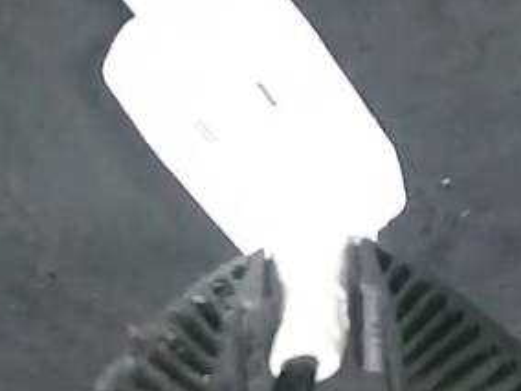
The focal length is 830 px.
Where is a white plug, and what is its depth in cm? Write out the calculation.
Position in the image: (232, 89)
Edge pixels: (191, 192), (356, 96)
Span in the image = √((356 - 191)² + (192 - 96)²) = 191 px
True span ≈ 3.4 cm
Distance = focal length · true span / span in the image = 830 · 3.4 / 191 = 14.8 cm
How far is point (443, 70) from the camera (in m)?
0.149
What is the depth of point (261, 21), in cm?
13.8
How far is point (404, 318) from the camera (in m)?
0.113
